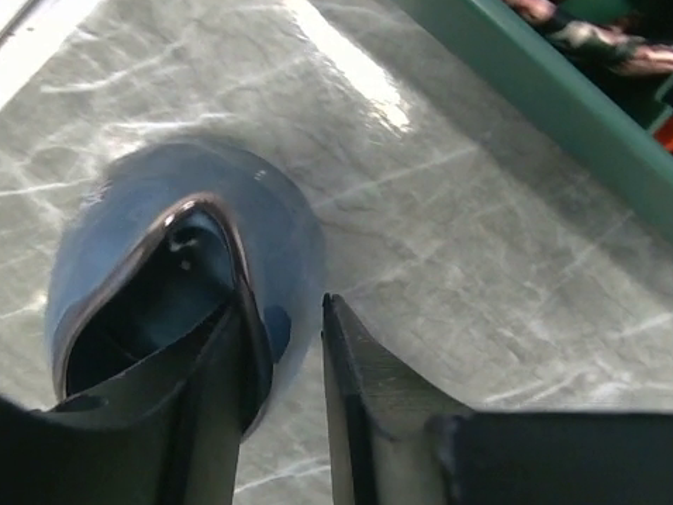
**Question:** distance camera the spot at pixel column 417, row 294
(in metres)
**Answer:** The spot at pixel column 417, row 294 sits about 0.22 m away.

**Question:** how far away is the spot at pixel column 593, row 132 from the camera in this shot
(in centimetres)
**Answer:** 14 cm or so.

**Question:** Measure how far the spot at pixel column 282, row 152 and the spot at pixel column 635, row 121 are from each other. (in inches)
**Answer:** 5 in

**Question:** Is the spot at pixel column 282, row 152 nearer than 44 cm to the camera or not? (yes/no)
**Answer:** yes

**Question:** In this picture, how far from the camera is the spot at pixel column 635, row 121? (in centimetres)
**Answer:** I'd estimate 13 cm.

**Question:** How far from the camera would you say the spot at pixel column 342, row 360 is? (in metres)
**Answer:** The spot at pixel column 342, row 360 sits about 0.10 m away.

